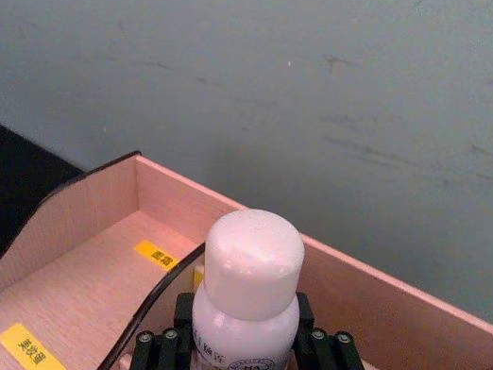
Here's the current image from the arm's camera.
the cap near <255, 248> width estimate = 33 millimetres
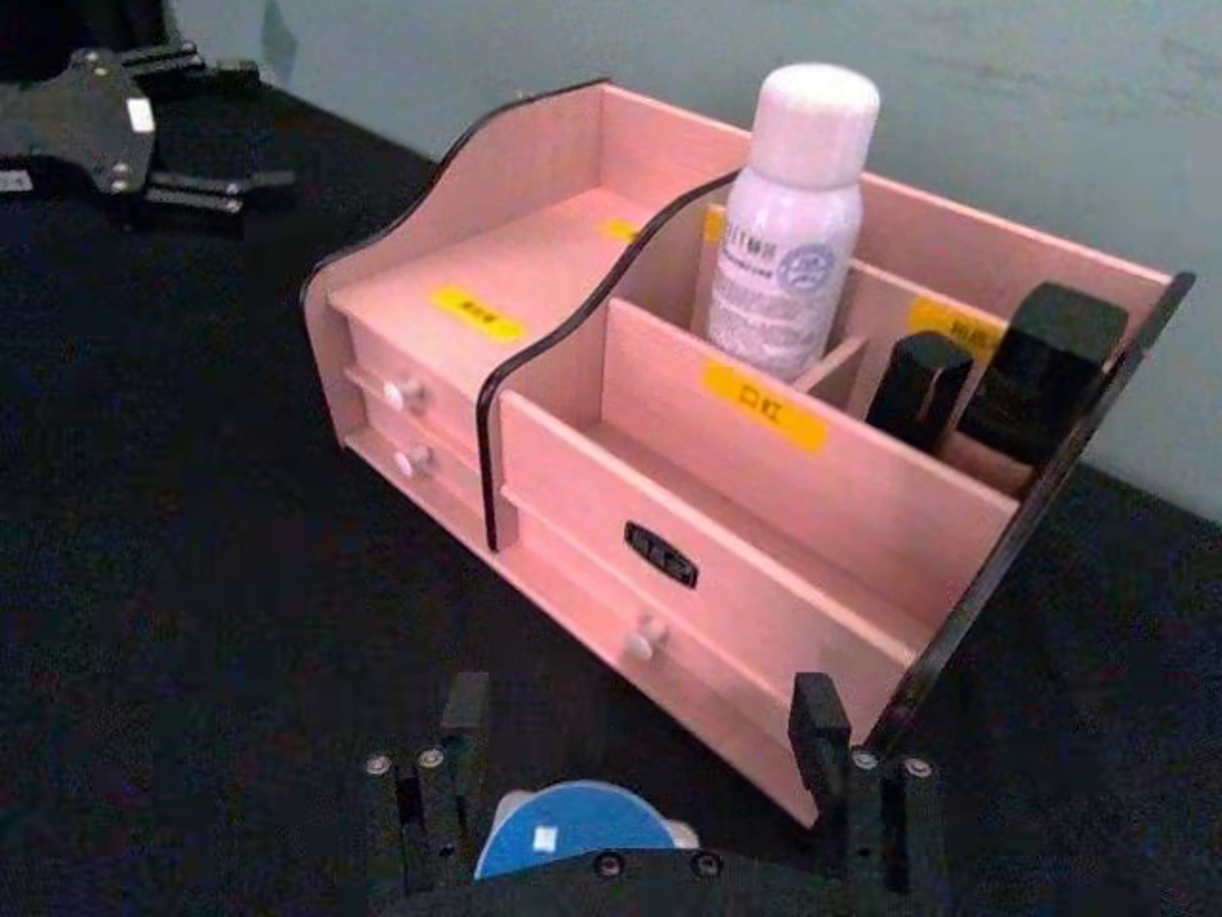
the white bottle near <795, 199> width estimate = 42 millimetres
